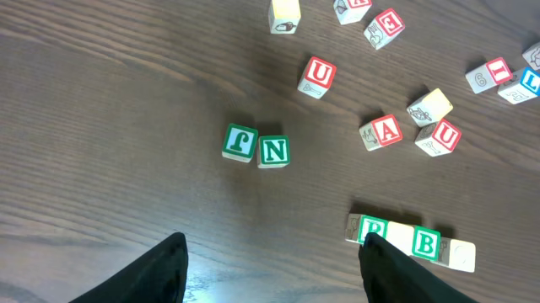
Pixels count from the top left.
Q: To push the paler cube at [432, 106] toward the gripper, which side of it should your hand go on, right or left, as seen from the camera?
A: Right
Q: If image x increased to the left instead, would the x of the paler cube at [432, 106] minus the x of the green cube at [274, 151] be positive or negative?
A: Negative
